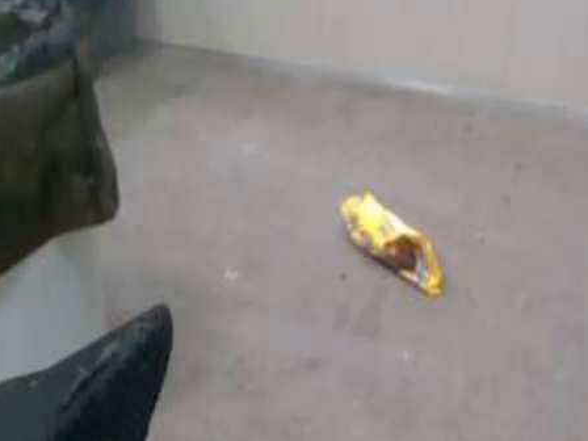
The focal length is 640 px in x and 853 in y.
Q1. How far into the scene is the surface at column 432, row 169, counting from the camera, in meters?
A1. 1.180 meters

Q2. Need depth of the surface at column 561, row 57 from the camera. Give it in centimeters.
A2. 145.9 centimeters

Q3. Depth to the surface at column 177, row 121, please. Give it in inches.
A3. 53.7 inches

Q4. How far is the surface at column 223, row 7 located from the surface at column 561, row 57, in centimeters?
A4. 85.3 centimeters

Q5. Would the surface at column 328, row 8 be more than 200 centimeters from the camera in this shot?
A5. no

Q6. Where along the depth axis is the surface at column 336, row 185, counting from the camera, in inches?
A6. 44.2 inches

